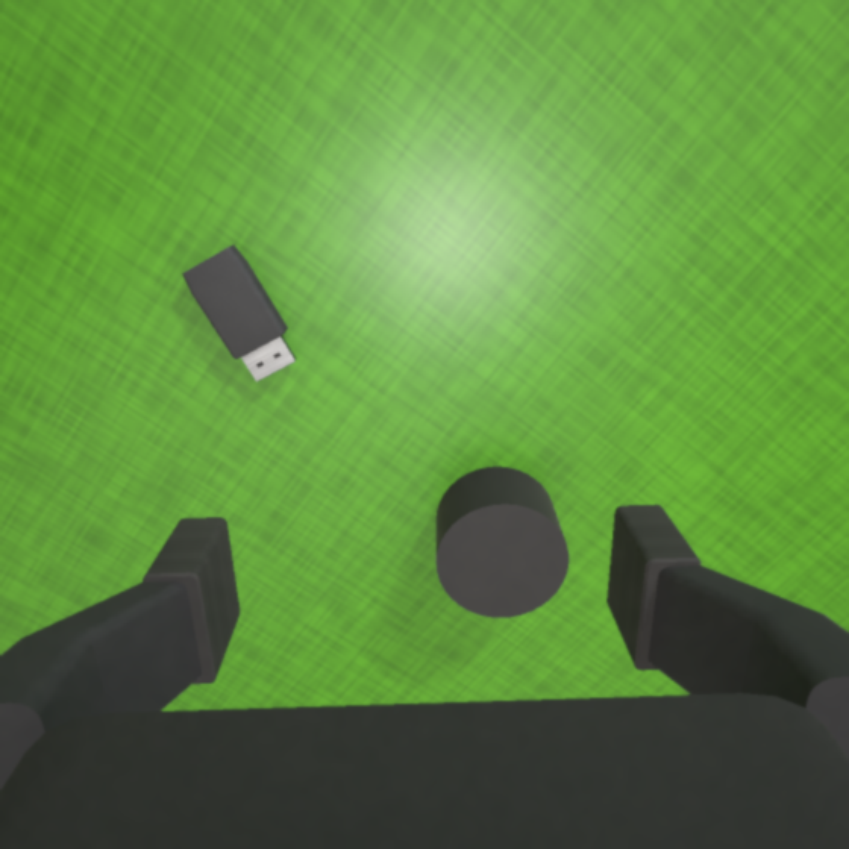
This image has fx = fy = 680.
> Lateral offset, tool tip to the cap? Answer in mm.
Right: 24 mm.
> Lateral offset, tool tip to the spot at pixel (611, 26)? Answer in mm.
Right: 51 mm.
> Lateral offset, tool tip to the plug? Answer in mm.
Left: 52 mm.
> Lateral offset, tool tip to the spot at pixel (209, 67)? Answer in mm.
Left: 56 mm.
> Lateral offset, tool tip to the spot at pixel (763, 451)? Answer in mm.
Right: 113 mm.
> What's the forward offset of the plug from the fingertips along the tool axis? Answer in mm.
71 mm.
